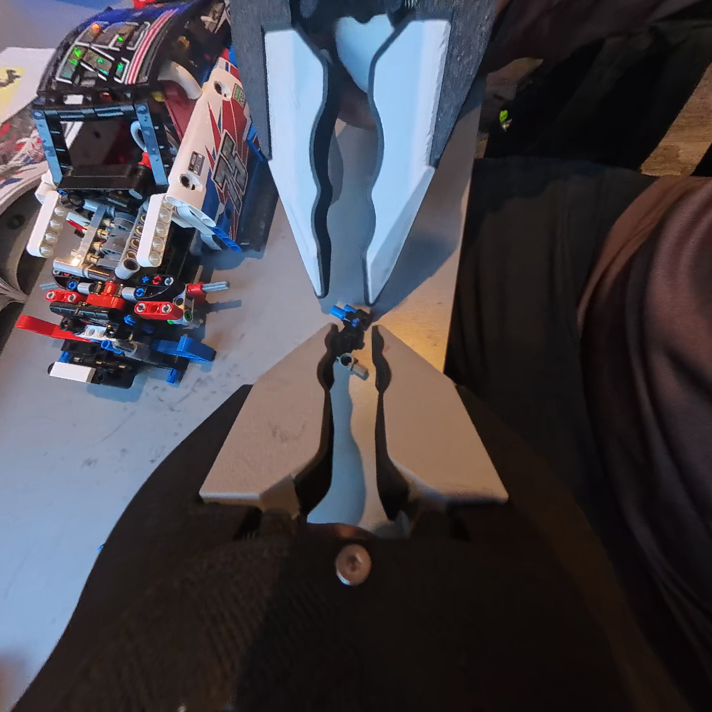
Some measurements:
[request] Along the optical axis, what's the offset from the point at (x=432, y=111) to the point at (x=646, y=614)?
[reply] Depth difference is 6.6 cm.
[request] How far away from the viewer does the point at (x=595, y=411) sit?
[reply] I'd say 20.1 cm.
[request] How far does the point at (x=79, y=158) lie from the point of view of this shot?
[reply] The camera is 18.5 cm from the point at (x=79, y=158).
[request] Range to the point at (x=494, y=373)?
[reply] 23.3 cm.
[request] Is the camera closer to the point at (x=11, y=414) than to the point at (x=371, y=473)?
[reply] No
